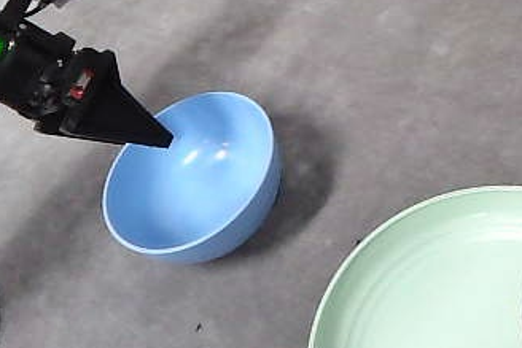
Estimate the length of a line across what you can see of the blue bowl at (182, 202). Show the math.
Actual size ~ 13.1 cm
Opposite edges: (128, 247), (266, 115)
Size in the image = sqrt((266 - 128)**2 + (247 - 115)**2) = 191 px
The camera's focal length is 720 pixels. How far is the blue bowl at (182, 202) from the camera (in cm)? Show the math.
Distance from the camera = focal length * actual size / size in the image = 720 * 13.1 / 191 = 49.4 cm
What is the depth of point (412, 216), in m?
0.43
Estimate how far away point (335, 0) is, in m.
0.63
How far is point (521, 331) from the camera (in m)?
0.39
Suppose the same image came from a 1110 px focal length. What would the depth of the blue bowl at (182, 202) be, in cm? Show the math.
Distance from the camera = focal length * actual size / size in the image = 1110 * 13.1 / 191 = 76.1 cm
